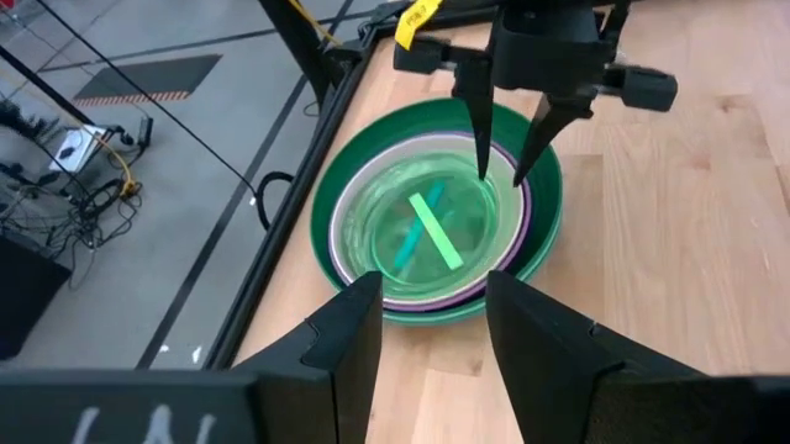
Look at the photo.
How far is it from the fingertips to the dark green plate near x=330, y=202? Reply in plain English.
Answer: Measured from the fingertips, the dark green plate near x=330, y=202 is 13.7 inches away.
